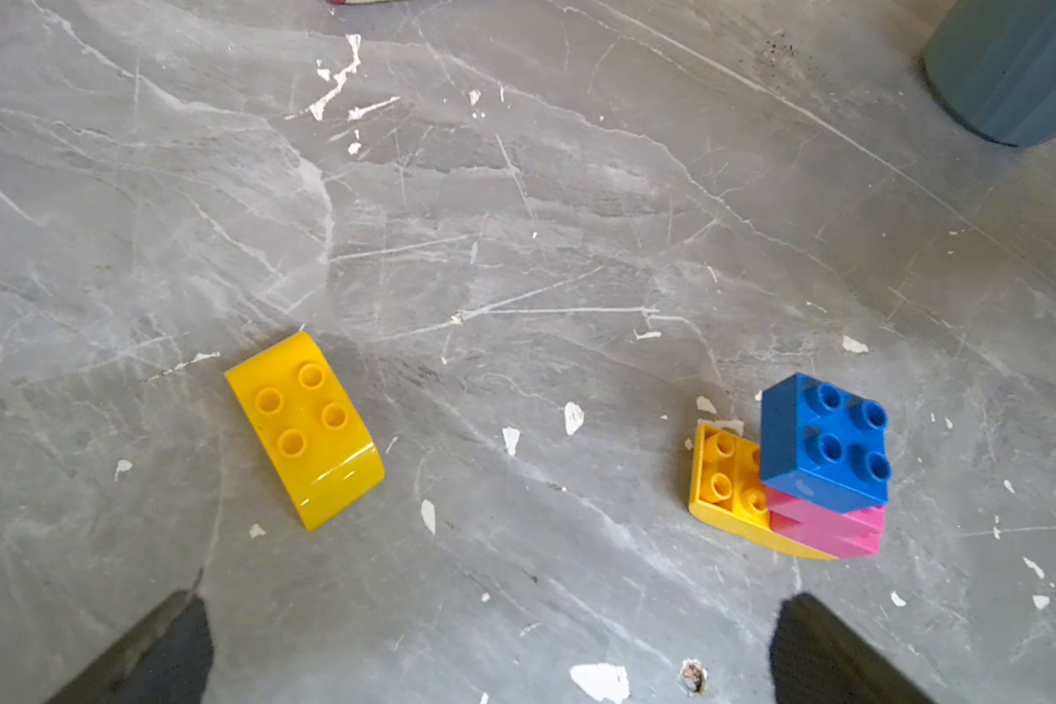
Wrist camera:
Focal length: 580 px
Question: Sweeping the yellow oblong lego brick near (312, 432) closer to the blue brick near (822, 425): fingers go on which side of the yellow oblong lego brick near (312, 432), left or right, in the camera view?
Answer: Left.

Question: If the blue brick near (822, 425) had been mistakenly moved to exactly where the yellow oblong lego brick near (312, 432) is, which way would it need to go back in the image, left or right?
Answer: Right.

